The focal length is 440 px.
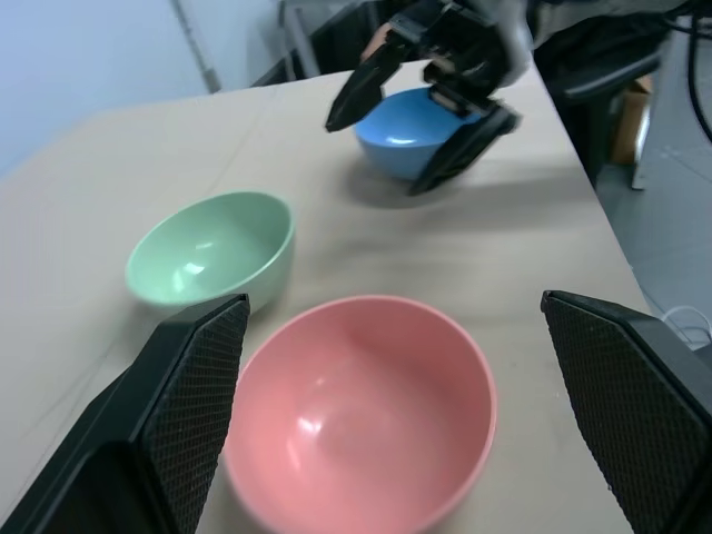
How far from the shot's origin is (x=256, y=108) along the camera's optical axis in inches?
25.94

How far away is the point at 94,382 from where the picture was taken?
12.91 inches

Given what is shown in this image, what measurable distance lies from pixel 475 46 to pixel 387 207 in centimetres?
16.8

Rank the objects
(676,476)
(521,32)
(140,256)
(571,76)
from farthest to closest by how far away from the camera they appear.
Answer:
(571,76) → (140,256) → (521,32) → (676,476)

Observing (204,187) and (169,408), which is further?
(204,187)

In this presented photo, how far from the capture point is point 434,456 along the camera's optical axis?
0.754 ft

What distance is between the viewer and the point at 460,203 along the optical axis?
38.4 cm

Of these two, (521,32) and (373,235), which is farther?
(373,235)

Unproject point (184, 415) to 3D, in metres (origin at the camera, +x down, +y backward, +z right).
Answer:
(0.022, -0.067, -0.026)

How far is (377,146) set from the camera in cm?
38.2

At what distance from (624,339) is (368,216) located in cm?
33.2

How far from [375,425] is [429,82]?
0.738 ft

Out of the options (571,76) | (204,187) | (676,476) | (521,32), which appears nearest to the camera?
(676,476)

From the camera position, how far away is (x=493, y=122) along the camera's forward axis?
0.263 m

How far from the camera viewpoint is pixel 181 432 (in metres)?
0.066

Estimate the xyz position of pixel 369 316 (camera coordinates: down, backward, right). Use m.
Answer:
(0.028, -0.262, 0.008)

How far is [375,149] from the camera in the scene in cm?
38.8

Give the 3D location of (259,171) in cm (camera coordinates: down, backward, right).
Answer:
(-11.4, -51.0, -11.2)

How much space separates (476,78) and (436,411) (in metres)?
0.203

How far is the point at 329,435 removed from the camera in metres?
0.256

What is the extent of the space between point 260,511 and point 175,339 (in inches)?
6.03

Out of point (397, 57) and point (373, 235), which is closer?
point (397, 57)

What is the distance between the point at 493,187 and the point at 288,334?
23.7 centimetres
